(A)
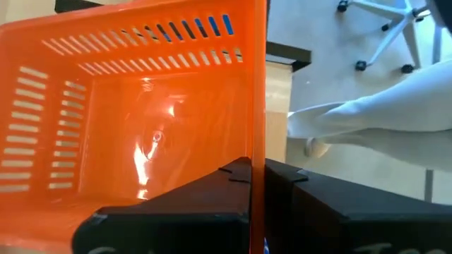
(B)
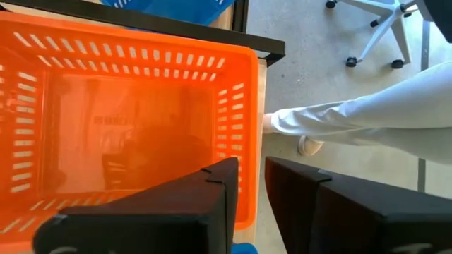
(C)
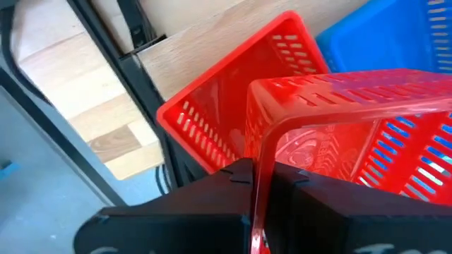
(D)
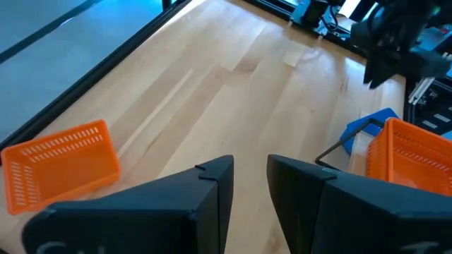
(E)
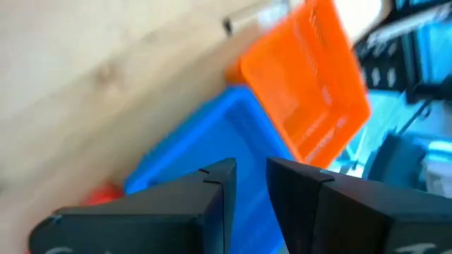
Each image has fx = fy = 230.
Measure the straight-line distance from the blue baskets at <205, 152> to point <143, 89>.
The distance is about 0.6 feet.

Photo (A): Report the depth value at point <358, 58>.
It's 5.6 feet away.

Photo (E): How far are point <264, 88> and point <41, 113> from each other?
Approximately 0.9 feet.

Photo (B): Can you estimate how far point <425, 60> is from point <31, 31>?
Best guess: 8.2 feet.

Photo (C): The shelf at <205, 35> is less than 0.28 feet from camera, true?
no

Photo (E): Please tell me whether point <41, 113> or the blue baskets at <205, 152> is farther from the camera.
Probably point <41, 113>.

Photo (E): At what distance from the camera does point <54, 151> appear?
Point <54, 151> sits about 1.0 feet away.

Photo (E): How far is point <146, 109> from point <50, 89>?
Just about 0.6 feet.

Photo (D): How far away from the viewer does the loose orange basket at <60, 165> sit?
Its depth is about 1.3 feet.

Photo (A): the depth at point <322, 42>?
5.3 feet, roughly.

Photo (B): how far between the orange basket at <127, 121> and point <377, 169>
About 6.0 feet.

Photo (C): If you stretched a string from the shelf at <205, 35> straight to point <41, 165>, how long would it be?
It's about 4.4 feet.

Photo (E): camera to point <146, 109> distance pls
I'd say 0.7 feet.

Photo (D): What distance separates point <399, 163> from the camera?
It's about 1.2 feet away.

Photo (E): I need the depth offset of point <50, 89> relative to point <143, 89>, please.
-0.2 feet.

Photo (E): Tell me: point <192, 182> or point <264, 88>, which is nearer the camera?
Closer: point <192, 182>

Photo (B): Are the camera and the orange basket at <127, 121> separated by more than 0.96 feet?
no

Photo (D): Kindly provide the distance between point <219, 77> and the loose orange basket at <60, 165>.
That's roughly 1.3 feet.

